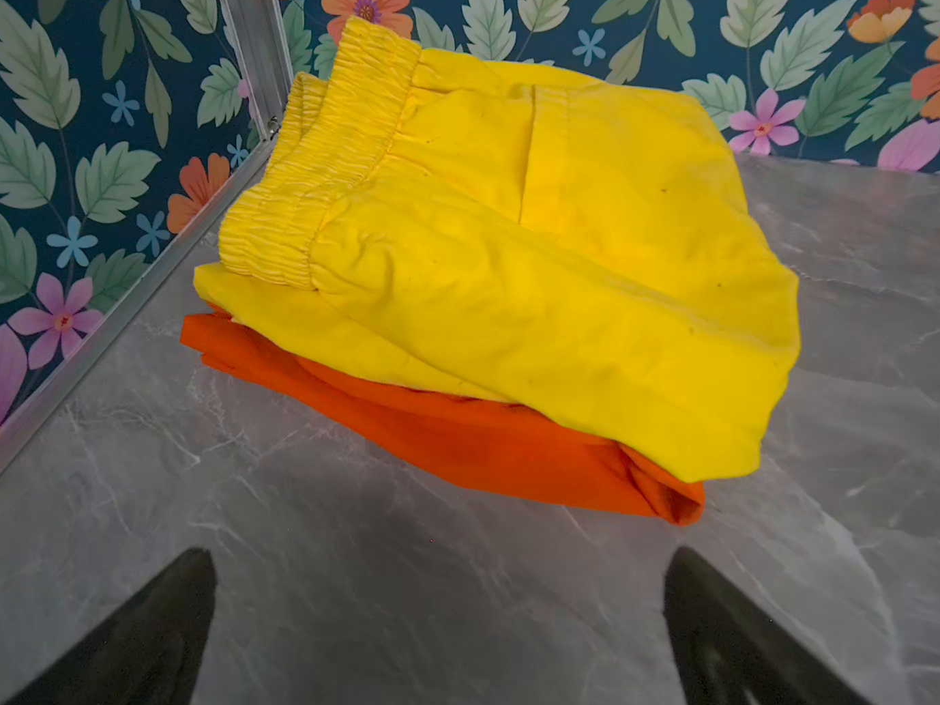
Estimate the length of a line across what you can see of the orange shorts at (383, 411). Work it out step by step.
Actual span ~ 25.7 cm
Edge pixels: (197, 351), (701, 514)
Apparent span = sqrt((701 - 197)**2 + (514 - 351)**2) = 530 px
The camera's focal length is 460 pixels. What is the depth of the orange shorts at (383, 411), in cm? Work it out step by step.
Depth = focal length * actual span / apparent span = 460 * 25.7 / 530 = 22.3 cm
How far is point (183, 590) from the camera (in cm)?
7.9
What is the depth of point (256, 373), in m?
0.238
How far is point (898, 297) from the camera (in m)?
0.287
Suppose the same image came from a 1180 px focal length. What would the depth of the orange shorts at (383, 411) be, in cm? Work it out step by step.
Depth = focal length * actual span / apparent span = 1180 * 25.7 / 530 = 57.2 cm
